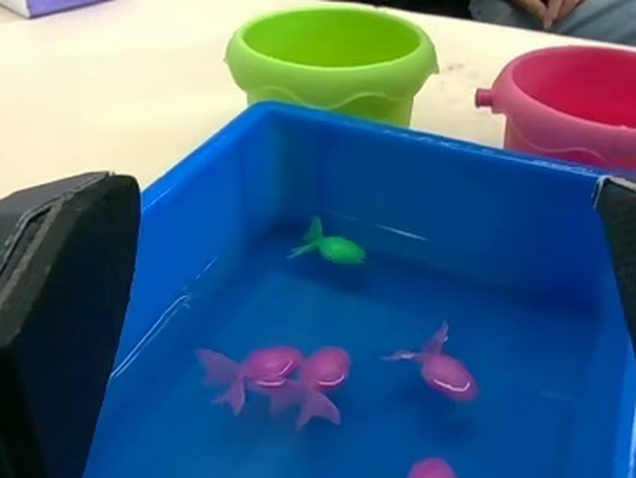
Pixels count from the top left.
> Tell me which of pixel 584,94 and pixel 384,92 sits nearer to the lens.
Pixel 384,92 is closer.
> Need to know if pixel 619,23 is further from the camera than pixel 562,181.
Yes.
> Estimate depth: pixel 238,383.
Estimated at 261 mm.
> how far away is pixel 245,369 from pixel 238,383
My estimate is 7 mm.
